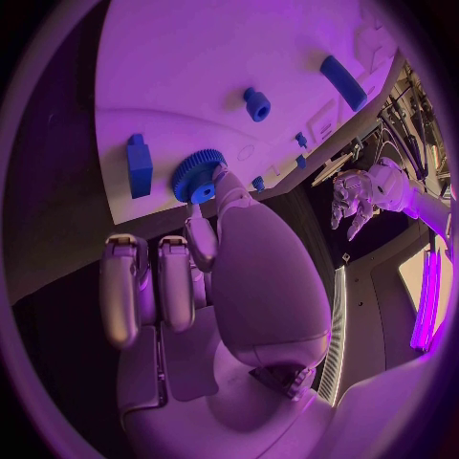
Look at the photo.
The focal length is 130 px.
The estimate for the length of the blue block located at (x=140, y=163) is 0.032 m.
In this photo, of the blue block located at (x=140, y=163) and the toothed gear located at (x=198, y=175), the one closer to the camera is the blue block.
